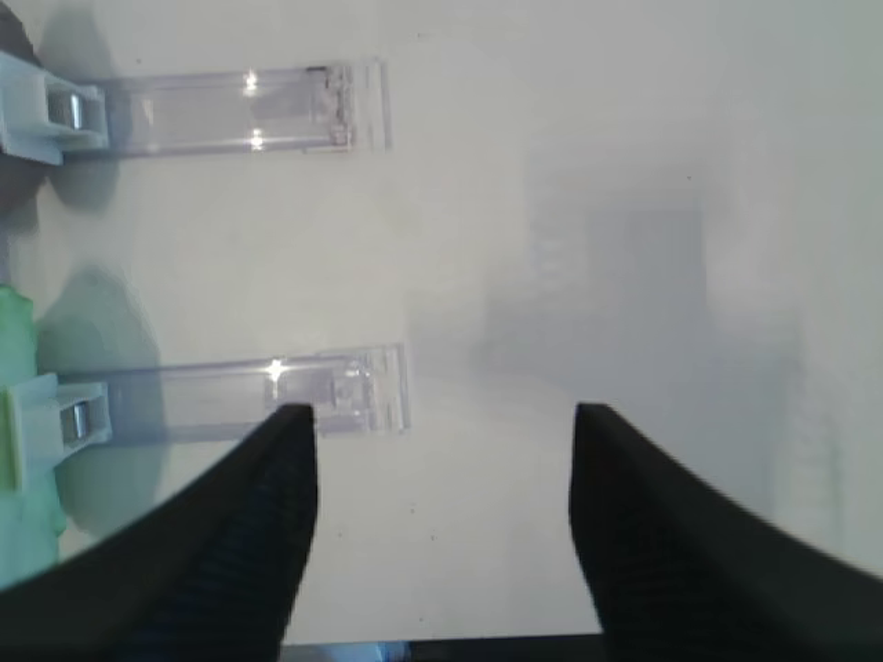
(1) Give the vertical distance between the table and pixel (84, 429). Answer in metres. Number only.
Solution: 0.023
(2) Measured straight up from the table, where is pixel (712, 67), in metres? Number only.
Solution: 0.000
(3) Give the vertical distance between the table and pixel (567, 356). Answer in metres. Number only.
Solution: 0.000
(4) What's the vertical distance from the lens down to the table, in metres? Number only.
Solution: 0.293
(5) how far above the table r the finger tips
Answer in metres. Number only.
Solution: 0.172
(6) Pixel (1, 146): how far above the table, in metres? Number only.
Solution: 0.047
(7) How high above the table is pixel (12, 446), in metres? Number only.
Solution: 0.054
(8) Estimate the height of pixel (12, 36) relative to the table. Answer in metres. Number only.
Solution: 0.035
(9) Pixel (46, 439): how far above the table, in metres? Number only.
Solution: 0.047
